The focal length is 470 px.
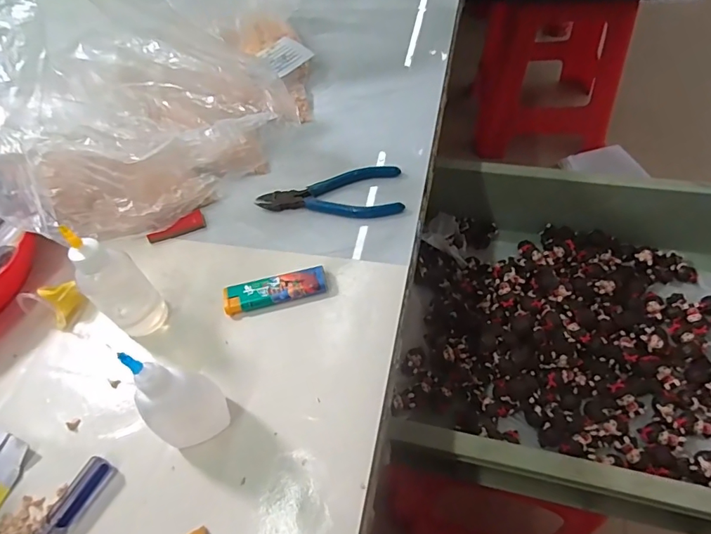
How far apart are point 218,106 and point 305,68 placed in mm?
200

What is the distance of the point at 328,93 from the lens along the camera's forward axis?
0.515m

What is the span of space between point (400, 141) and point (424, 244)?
0.272 m

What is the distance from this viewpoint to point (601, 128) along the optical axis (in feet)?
4.598

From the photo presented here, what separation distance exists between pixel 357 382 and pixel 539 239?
1.608ft

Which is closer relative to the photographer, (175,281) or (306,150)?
(175,281)

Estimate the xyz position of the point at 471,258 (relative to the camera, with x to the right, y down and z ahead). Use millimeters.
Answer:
(170, -12, 699)

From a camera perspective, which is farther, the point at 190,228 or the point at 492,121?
the point at 492,121

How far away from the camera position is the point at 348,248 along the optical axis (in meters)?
0.388

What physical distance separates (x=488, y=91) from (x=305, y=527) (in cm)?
146.8

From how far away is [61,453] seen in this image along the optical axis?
0.313 metres

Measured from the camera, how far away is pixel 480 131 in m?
1.580

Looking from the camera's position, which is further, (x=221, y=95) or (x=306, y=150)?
(x=306, y=150)

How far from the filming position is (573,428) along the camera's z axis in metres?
0.552

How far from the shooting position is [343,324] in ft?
1.141

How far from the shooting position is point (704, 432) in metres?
0.534

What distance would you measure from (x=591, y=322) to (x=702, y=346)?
0.441ft

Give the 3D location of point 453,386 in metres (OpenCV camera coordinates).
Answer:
(0.122, 0.149, 0.592)

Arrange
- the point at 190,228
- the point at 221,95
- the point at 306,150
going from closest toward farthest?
the point at 221,95, the point at 190,228, the point at 306,150

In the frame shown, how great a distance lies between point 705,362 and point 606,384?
13.4cm

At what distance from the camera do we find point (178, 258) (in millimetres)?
399

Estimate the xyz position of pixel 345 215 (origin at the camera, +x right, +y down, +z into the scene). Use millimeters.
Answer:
(-9, -44, 407)

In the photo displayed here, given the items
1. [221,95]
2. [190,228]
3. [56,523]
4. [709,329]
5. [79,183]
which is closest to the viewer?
[56,523]
